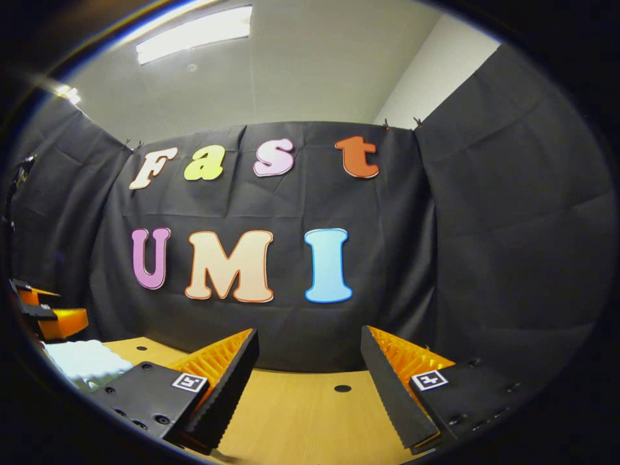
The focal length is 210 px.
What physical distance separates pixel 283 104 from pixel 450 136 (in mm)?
649

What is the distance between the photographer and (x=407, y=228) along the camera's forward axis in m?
0.224

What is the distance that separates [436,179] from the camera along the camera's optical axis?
9.06 inches

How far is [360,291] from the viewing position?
0.200m

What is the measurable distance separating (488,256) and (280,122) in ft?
1.111

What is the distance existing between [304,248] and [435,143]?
247 mm

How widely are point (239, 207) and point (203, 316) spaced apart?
14.9cm

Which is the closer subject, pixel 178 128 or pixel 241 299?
pixel 241 299

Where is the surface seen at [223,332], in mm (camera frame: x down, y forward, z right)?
(125, 188, -96)

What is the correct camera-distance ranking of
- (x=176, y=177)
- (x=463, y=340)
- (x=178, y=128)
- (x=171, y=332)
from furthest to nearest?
(x=178, y=128)
(x=176, y=177)
(x=171, y=332)
(x=463, y=340)

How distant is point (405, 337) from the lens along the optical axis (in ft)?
0.633

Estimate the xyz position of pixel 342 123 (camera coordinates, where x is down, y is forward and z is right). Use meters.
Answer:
(-0.190, 0.273, 0.049)

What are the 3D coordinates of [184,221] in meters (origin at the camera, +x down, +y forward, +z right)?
(-0.017, 0.226, -0.158)

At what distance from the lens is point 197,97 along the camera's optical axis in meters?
0.566

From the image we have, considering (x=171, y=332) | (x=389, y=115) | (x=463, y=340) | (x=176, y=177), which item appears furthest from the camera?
(x=389, y=115)

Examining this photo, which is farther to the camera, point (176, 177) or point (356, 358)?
point (176, 177)

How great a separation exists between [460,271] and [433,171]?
155mm

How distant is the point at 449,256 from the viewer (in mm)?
200

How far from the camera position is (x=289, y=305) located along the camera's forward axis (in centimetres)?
19.6

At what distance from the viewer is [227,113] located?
672 millimetres

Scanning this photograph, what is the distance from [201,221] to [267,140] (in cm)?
15.4

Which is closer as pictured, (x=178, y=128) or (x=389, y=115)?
(x=389, y=115)

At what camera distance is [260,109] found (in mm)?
655
